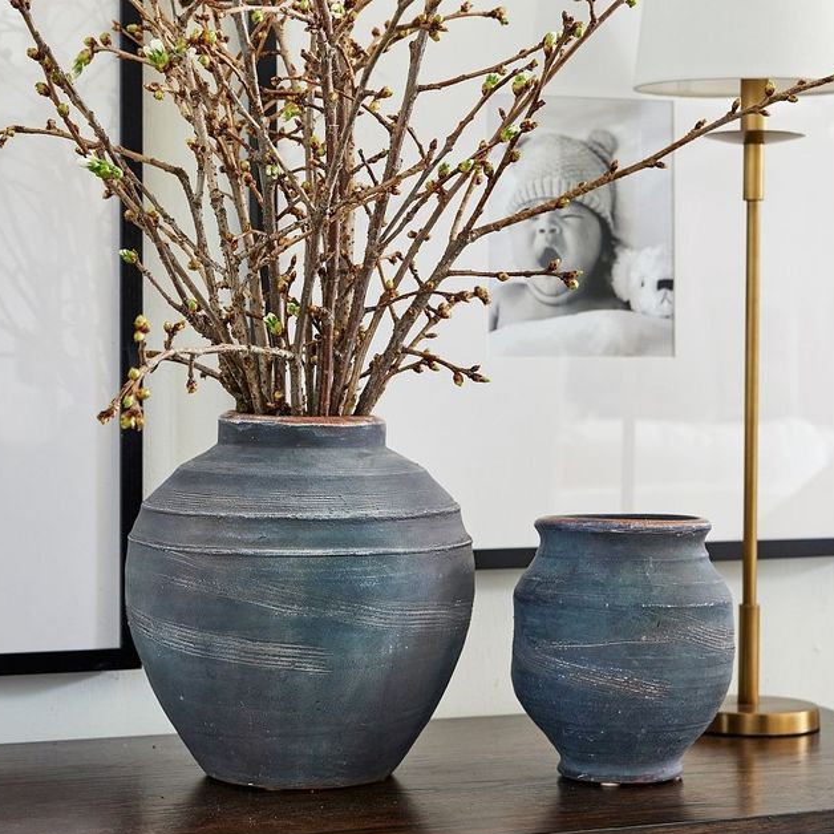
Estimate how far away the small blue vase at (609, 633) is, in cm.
240.6
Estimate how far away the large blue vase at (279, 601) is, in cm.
235.4
